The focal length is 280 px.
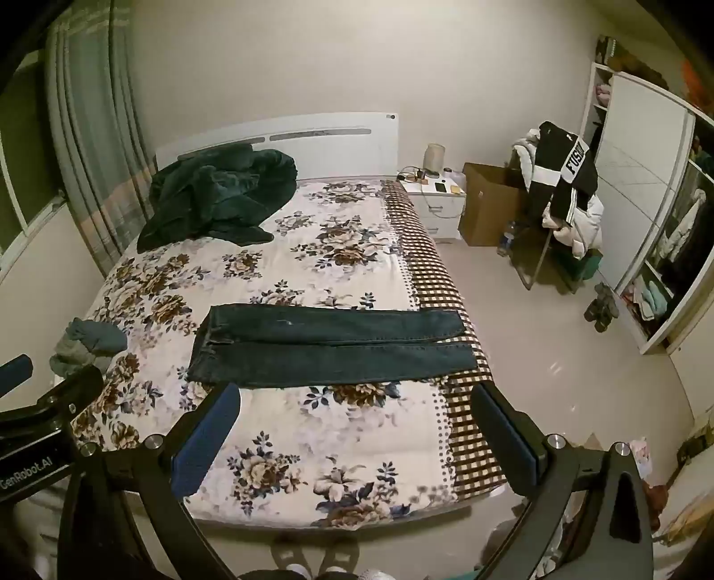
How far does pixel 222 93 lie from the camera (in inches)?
54.58

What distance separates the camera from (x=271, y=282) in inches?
43.87

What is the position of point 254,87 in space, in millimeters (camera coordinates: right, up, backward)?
(-745, 1547, -1416)

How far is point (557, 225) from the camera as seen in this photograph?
1.42m

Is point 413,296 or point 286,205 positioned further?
point 286,205

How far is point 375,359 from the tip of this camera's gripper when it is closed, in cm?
74.6

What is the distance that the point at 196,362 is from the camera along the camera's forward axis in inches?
32.46

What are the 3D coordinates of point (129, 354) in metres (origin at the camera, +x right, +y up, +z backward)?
(-0.932, -0.211, -0.814)

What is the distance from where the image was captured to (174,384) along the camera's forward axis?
766mm

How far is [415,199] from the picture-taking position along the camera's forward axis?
186.7 cm

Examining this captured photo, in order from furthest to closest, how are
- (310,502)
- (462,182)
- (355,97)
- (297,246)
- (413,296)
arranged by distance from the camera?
(462,182), (355,97), (297,246), (413,296), (310,502)

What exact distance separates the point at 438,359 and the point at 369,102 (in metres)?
1.83

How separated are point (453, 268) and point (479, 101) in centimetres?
144.0

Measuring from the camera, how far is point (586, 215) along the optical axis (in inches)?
52.06

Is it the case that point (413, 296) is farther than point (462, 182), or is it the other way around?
point (462, 182)

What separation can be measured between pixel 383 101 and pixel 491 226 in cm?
131.9

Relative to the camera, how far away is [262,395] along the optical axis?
774 millimetres

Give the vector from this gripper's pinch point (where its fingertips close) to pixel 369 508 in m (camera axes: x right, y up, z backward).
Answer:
(0.030, -0.517, -0.458)

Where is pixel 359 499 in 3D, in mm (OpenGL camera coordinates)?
(3, -532, -604)

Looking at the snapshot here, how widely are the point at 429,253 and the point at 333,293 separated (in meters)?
0.52

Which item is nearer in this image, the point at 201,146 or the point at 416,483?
the point at 416,483

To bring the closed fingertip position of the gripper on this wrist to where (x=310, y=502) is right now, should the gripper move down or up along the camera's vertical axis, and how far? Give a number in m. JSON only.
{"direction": "down", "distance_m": 0.502}

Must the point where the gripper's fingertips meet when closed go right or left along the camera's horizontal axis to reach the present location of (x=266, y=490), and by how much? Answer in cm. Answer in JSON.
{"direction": "left", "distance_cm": 25.4}

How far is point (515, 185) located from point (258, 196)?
2.16 metres

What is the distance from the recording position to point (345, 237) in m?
1.33

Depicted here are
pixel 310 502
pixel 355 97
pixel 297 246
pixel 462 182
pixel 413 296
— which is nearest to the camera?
pixel 310 502

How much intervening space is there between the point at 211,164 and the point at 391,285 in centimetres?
136.4
